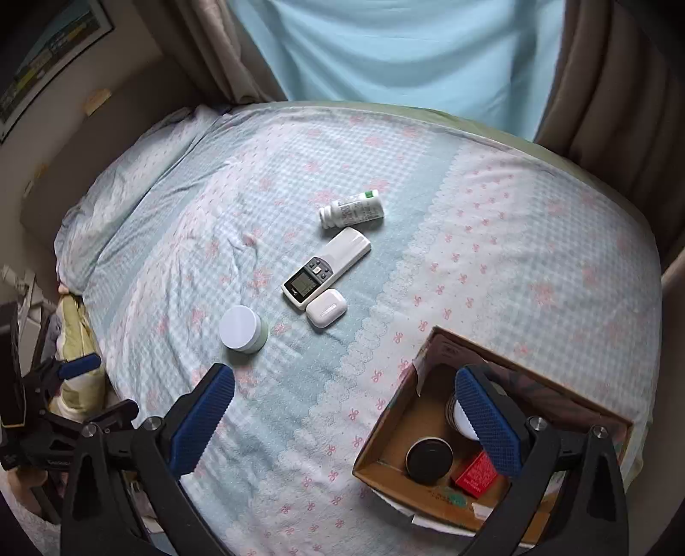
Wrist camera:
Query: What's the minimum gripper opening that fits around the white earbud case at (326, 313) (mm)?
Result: That'd be about 63 mm.
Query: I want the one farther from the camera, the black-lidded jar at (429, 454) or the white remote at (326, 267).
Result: The white remote is more distant.
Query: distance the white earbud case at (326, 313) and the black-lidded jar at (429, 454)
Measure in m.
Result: Estimated: 0.238 m.
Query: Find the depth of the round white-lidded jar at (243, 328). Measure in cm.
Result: Looks like 37.3 cm.
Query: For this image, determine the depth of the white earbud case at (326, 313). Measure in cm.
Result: 38.0 cm or so.
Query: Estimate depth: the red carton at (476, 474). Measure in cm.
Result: I'd say 22.1 cm.
